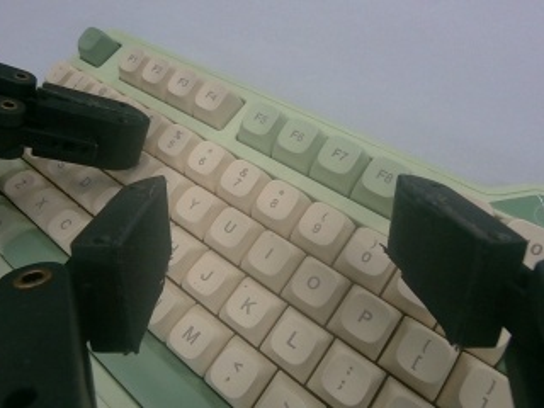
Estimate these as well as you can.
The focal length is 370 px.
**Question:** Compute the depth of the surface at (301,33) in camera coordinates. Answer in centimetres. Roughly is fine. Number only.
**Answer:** 24

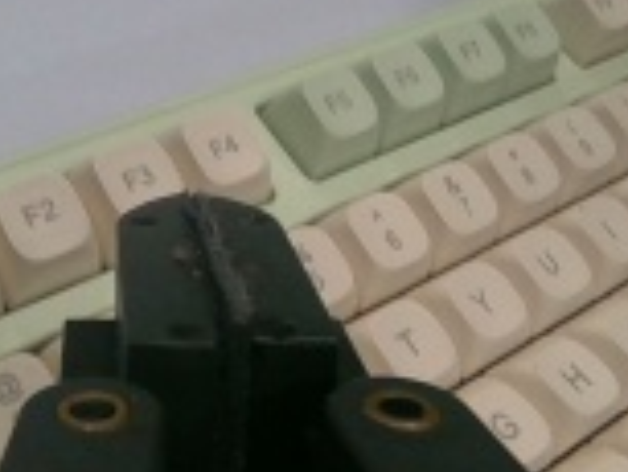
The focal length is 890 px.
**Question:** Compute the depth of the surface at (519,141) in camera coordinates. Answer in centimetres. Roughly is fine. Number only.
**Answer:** 19

